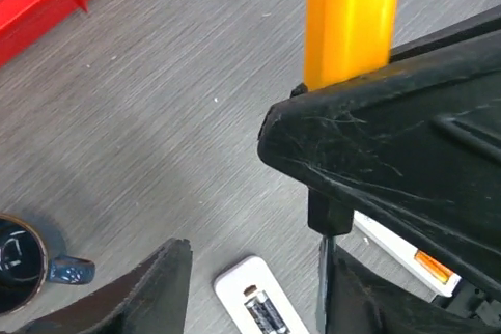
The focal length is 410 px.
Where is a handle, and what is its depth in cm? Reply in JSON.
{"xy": [67, 270], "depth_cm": 25.8}
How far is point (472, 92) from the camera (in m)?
0.07
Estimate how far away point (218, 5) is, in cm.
36.3
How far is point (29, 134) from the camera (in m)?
0.32
